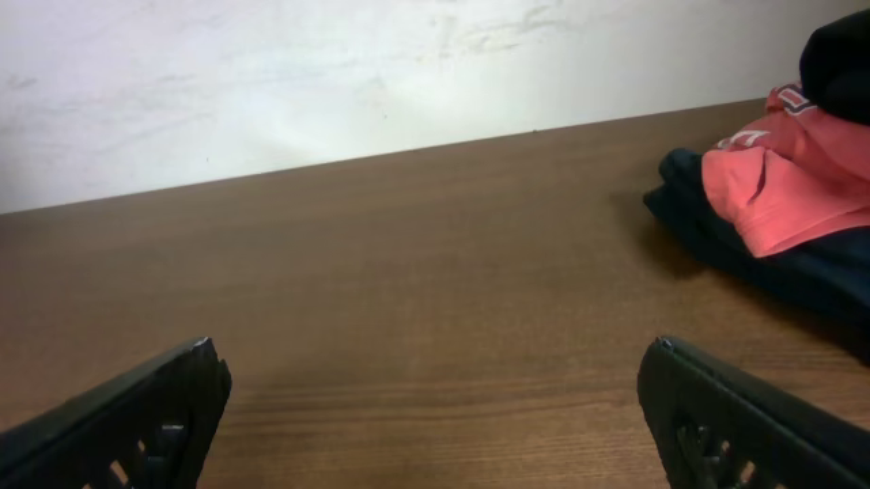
How far across, left or right, is the dark garment at (835,59) from the jaws? No need to be exact.
Answer: right by 10 inches
In gripper-forward terms, how far away is the dark garment at (835,59) from the tips? No need to be exact.
Answer: 9 inches
